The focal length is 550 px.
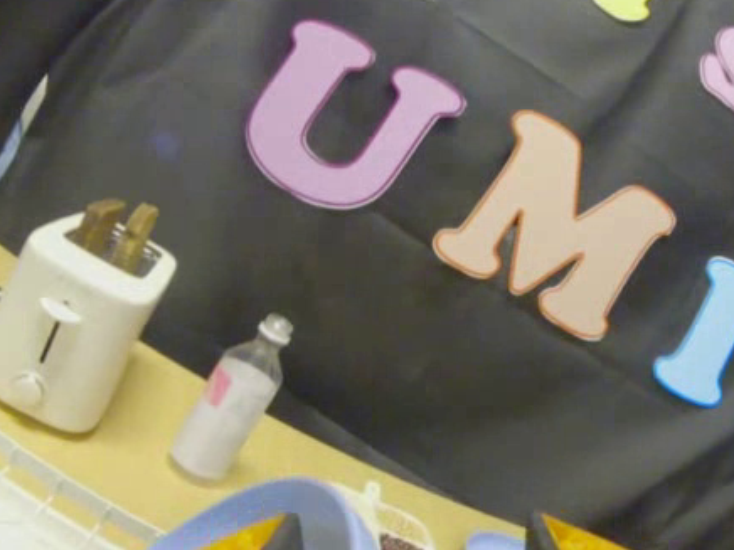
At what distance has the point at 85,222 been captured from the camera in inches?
19.36

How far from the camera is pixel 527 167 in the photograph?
87.4 cm

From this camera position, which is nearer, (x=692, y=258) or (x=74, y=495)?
(x=74, y=495)

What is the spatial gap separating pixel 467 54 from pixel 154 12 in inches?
23.24

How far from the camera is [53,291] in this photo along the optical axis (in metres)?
0.414

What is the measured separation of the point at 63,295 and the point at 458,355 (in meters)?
0.622

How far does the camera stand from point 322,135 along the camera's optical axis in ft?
2.887

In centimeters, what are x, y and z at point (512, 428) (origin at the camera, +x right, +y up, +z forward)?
(24.0, -29.4, 86.6)

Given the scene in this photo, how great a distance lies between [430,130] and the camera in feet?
2.878

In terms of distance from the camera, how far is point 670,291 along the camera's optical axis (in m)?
0.876

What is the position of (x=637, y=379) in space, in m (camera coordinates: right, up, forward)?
(0.471, -0.208, 0.867)

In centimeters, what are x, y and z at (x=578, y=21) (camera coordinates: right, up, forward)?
(38.2, 56.5, 89.0)

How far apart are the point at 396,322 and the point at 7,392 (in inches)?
23.42

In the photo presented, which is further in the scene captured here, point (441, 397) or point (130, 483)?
point (441, 397)

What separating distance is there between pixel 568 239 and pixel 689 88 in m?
0.465

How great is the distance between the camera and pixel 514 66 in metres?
0.884

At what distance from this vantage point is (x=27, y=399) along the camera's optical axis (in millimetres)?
415

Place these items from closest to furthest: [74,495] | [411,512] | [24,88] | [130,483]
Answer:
[74,495] < [130,483] < [411,512] < [24,88]

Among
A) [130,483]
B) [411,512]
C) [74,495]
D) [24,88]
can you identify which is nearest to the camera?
[74,495]

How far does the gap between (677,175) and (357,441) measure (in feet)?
2.595

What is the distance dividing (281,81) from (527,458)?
2.771ft

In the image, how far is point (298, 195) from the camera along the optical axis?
876 millimetres
